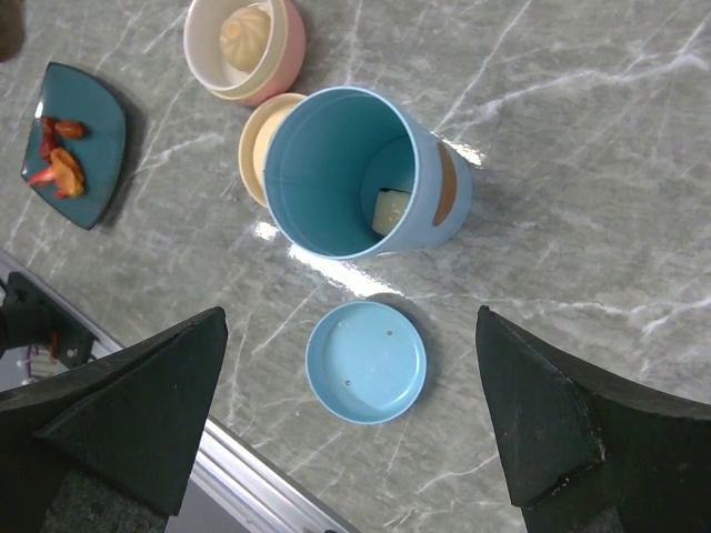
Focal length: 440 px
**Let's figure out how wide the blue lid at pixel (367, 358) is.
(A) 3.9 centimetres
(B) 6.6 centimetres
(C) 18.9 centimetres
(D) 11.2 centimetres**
D

